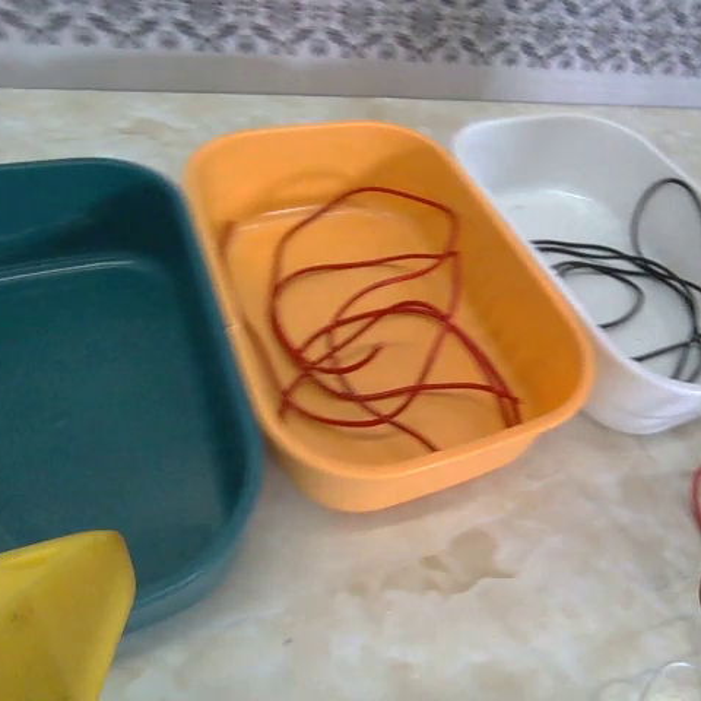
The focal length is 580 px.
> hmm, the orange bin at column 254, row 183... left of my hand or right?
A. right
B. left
B.
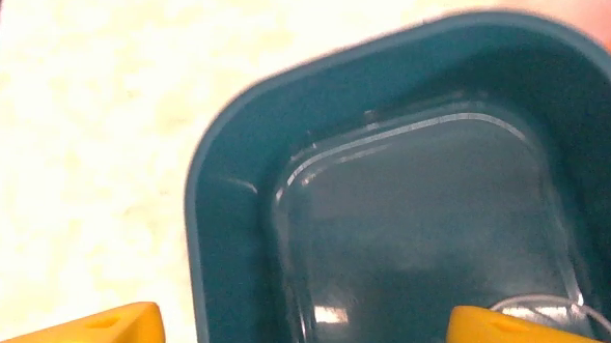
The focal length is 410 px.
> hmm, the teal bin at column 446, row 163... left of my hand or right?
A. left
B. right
B.
